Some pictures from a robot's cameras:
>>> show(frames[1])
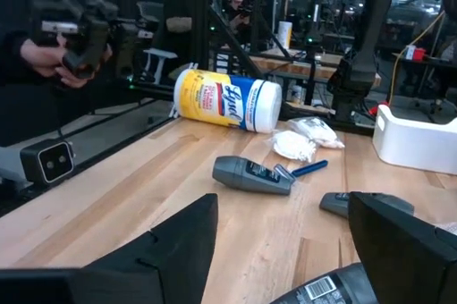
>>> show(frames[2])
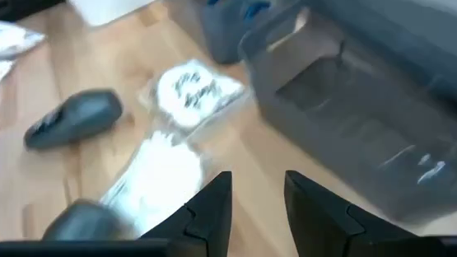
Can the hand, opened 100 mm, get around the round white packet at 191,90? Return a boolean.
True
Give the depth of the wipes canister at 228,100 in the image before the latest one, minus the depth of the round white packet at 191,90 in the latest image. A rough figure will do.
302 mm
